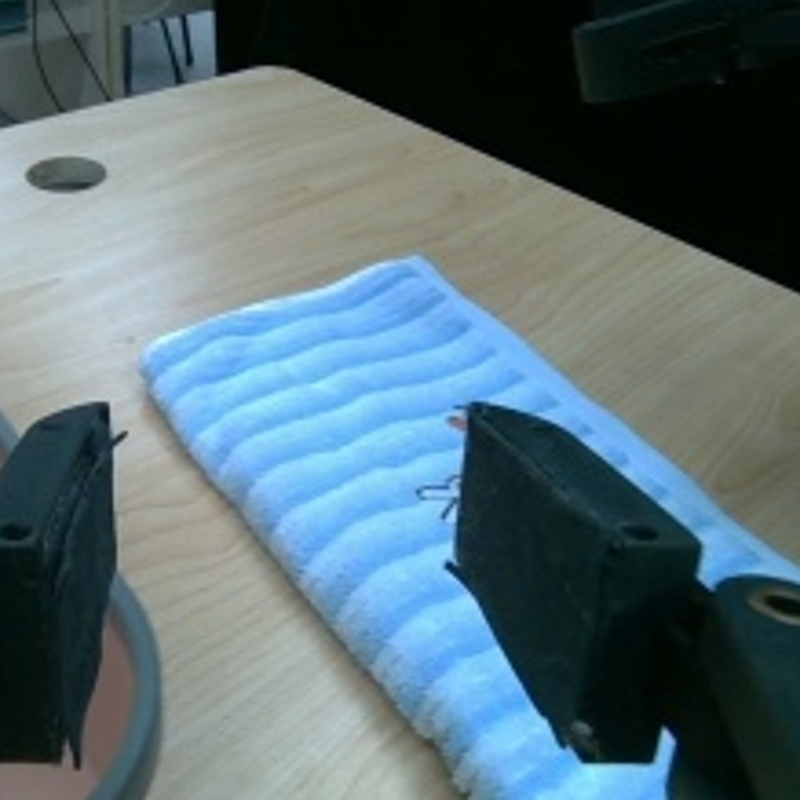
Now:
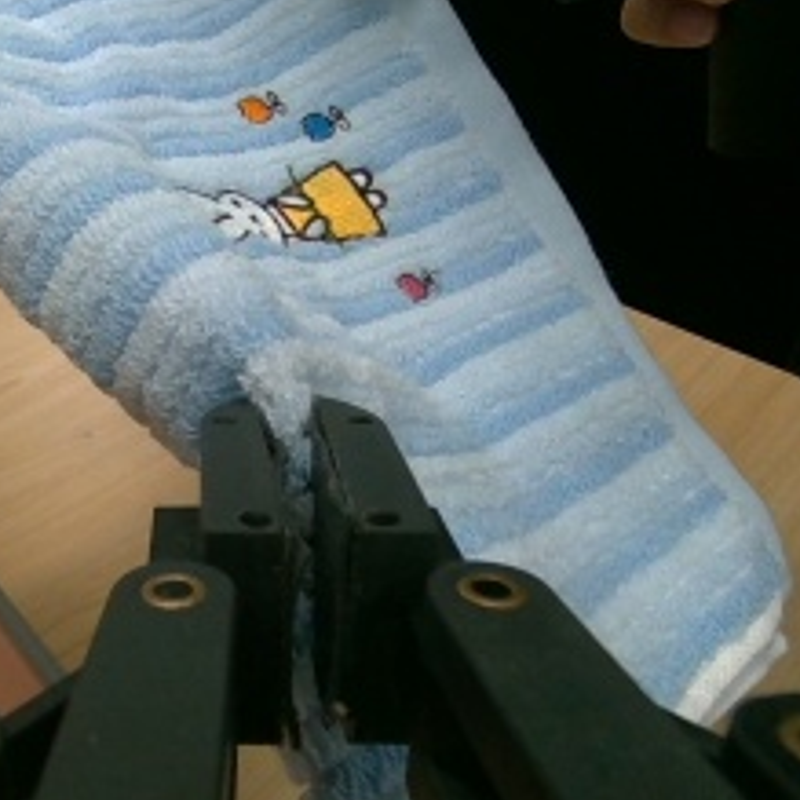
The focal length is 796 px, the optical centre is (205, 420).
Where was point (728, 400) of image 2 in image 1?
out of view
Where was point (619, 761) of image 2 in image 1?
on the gripper
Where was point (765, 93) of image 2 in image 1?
out of view
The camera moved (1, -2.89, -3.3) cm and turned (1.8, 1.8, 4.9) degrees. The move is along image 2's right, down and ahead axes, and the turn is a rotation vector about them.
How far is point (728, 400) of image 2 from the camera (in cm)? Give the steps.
In image 1: out of view, so can't triangulate
Depth by eye: about 41.3 cm
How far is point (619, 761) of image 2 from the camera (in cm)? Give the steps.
In image 1: it moves with the camera, so can't triangulate
Depth by eye: about 5.1 cm
